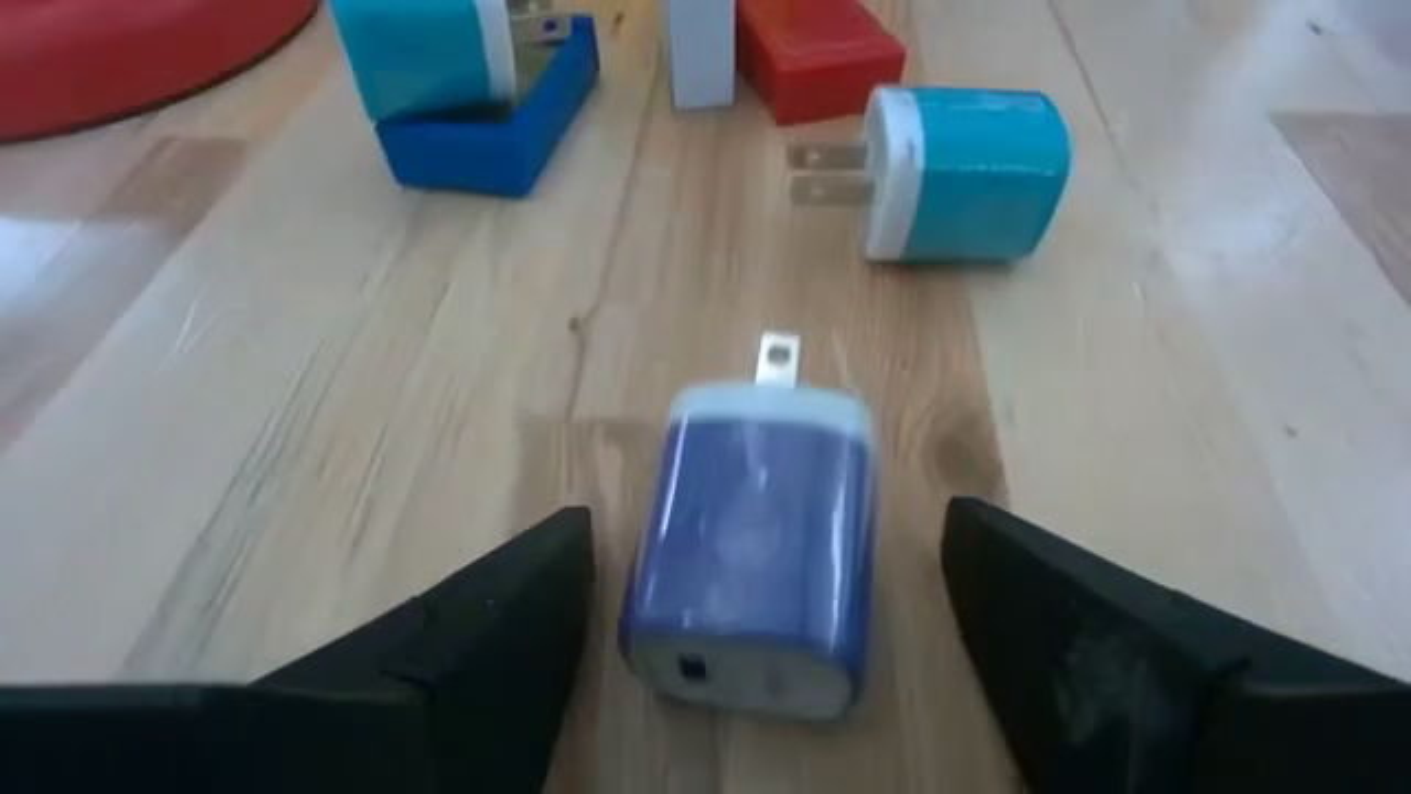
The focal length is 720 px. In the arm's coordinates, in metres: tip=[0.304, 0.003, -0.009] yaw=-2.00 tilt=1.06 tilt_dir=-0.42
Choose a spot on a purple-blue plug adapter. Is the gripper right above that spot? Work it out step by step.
Purple-blue plug adapter: pixel (750, 541)
Where the gripper would land: (776, 528)
Error right in the picture ≈ -0.005 m
Error up in the picture ≈ -0.015 m
Picture right, in the arm's axes = (cos(yaw), sin(yaw)) = (cos(-2.00), sin(-2.00)) = (-0.416, -0.909)
Picture up, in the arm's axes = (-sin(yaw), cos(yaw)) = (0.909, -0.416)
Move = error right · picture right + error up · picture up = -0.005 · (-0.416, -0.909) + (-0.015) · (0.909, -0.416) = (-0.012, 0.011) m
Target = tip + move = (0.304, 0.003) + (-0.012, 0.011) = (0.292, 0.014) m
Length of the move = √((-0.012)² + 0.011²) = 0.016 m
Lined up (within 0.02 m)? 0.016 < 0.02, so yes
